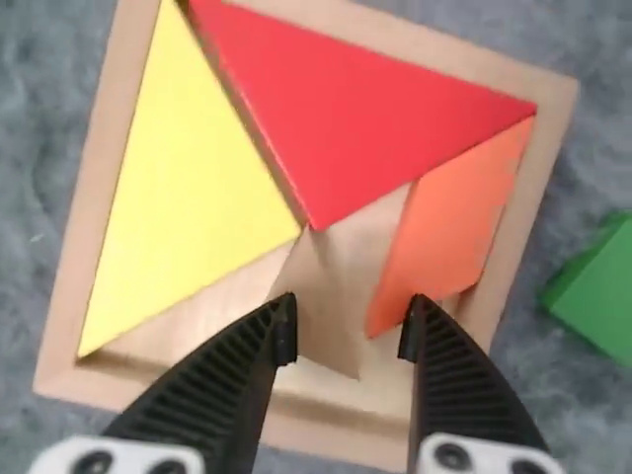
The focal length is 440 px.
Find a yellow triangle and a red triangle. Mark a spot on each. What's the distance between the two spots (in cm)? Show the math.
Yellow triangle: at (198, 207), depth ~ 12.1 cm
Red triangle: at (354, 120), depth ~ 12.1 cm
Difference in the image plane ~ 4.8 cm
Depth difference = 12.1 - 12.1 = 0.0 cm
Total distance = sqrt(difference in the image plane**2 + depth difference**2) = sqrt(4.8**2 + 0.0**2) = 4.8 cm
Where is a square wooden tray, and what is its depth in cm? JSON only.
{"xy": [323, 414], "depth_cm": 13.3}
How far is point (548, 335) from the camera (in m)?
0.142
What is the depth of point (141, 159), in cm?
11.9
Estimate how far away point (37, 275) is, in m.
0.128
